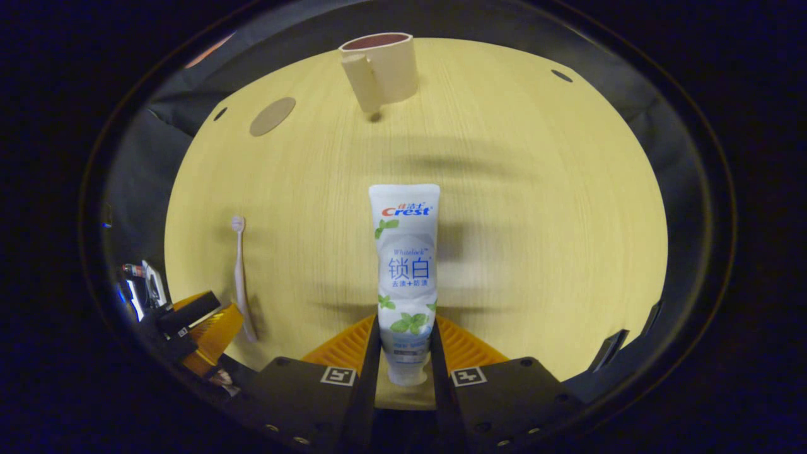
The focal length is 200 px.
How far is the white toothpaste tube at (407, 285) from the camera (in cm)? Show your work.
Real size ≈ 3.4 cm
Opposite edges: (377, 285), (435, 285)
Size in pixels = 435 - 377 = 58 px
Distance = focal length × real size / size in pixels = 200 × 3.4 / 58 = 11.7 cm
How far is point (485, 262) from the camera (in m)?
0.16
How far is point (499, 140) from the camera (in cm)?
17.9
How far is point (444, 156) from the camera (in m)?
0.18
